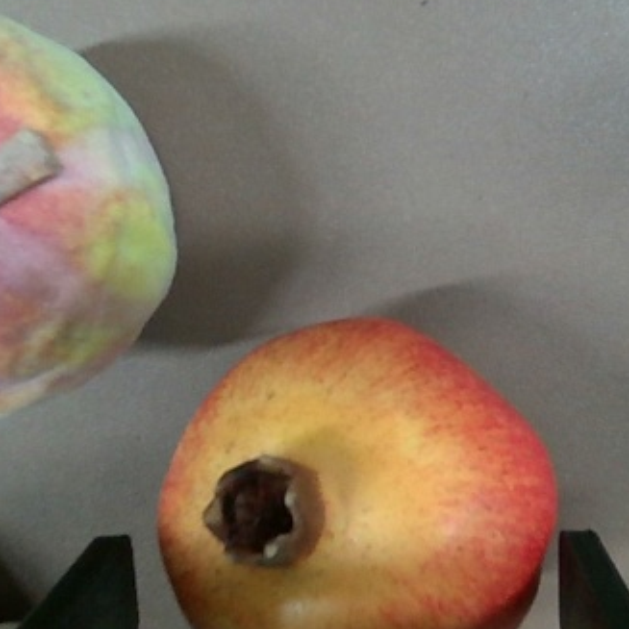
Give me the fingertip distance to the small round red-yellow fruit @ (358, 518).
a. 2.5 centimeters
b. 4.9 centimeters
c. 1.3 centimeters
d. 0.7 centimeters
b
